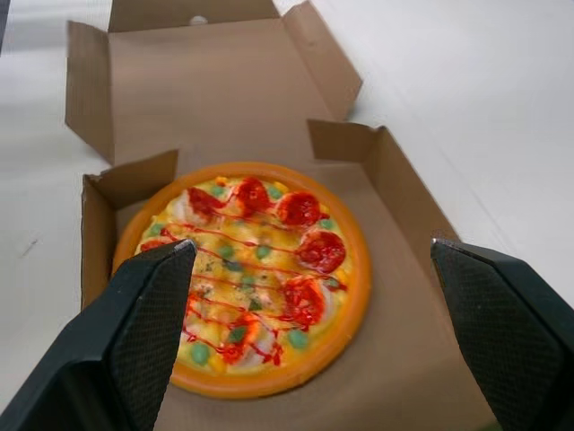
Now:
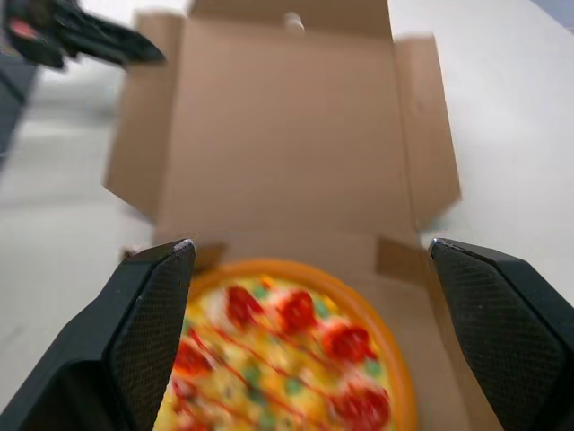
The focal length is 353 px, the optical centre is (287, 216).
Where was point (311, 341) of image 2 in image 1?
[270, 217]
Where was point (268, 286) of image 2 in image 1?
[223, 184]
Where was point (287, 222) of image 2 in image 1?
[230, 137]
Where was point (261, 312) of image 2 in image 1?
[222, 205]
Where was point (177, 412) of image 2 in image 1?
hidden
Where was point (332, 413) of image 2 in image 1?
[300, 263]
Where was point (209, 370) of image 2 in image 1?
hidden
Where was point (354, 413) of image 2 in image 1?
[317, 257]
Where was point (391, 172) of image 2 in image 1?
[314, 80]
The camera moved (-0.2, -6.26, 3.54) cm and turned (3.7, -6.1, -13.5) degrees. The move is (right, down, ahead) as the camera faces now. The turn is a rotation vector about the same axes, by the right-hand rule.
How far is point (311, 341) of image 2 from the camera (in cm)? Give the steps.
In image 1: (270, 217)
Lens distortion: small
With the camera's turn undone = (270, 217) rotated by (-3.7, 6.1, 13.5) degrees = (305, 240)
Parallax in y = 240 - 341 = -101 px
Pixels from centre = 240 - 216 = 24 px
Depth = (focal length * move down - pixels from centre * move ahead) / parallax = (353 * (-6.26) - 24 * 3.54) / (-101) = (-2209.78 - 84.96) / (-101) = -2294.74 / (-101) = 22.7 cm
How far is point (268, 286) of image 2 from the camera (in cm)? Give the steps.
In image 1: (223, 184)
Lens distortion: small
With the camera's turn undone = (223, 184) rotated by (-3.7, 6.1, 13.5) degrees = (267, 198)
Parallax in y = 198 - 286 = -88 px
Pixels from centre = 198 - 216 = -18 px
Depth = (focal length * move down - pixels from centre * move ahead) / parallax = (353 * (-6.26) - (-18) * 3.54) / (-88) = (-2209.78 - (-63.72)) / (-88) = -2146.06 / (-88) = 24.4 cm
